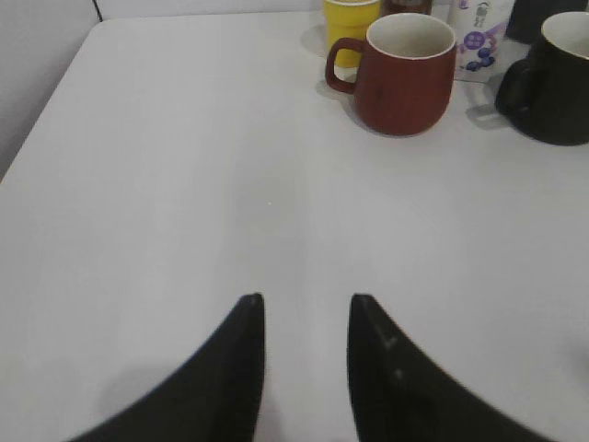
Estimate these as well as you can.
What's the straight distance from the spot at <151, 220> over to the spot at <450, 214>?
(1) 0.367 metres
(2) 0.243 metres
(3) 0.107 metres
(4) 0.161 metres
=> 2
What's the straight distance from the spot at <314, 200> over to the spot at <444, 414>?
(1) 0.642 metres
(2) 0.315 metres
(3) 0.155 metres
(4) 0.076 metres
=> 2
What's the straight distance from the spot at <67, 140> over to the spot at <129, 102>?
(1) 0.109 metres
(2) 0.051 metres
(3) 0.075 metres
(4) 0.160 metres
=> 3
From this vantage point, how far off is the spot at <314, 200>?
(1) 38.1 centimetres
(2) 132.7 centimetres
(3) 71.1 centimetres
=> 1
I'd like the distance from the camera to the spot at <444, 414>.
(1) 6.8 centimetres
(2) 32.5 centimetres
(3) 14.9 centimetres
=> 1
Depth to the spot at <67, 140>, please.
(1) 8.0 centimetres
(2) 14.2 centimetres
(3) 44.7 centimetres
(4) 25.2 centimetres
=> 3
